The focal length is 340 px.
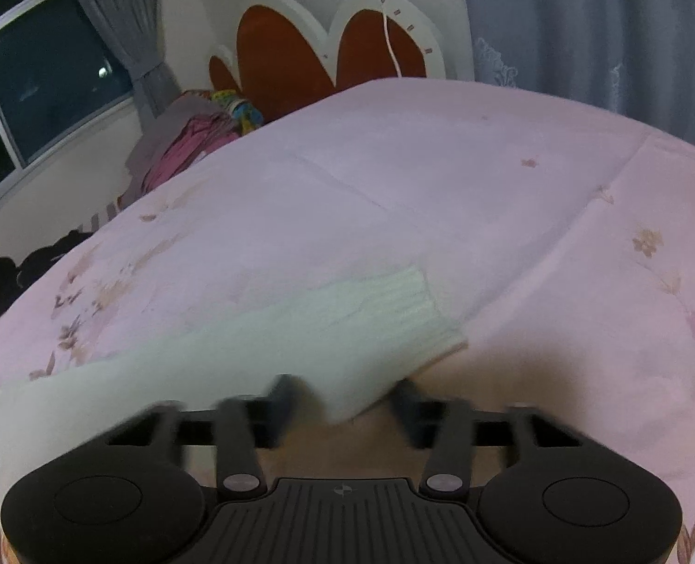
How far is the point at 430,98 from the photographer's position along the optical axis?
0.46m

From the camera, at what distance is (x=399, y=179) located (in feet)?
0.98

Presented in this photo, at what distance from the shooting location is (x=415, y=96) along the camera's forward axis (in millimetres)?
478

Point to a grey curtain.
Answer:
(598, 40)

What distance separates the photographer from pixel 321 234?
264 millimetres

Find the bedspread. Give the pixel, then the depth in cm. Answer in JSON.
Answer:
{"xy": [436, 189], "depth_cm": 27.7}

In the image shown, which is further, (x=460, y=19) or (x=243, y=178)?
(x=460, y=19)

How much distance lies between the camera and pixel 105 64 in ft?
3.92

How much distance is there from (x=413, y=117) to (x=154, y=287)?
1.192 ft

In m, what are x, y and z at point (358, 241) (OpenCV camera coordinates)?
(0.008, -0.029, 0.246)

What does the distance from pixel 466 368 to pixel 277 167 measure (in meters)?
0.32

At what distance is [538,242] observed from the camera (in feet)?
0.67

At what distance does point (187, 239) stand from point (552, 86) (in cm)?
59.2

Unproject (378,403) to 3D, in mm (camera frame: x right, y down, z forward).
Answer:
(15, 57, 155)

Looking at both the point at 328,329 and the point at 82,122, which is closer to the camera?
the point at 328,329

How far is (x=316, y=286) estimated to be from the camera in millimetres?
223

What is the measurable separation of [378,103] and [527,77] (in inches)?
11.10

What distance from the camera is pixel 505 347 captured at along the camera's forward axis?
0.16 meters

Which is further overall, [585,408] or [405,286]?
[405,286]
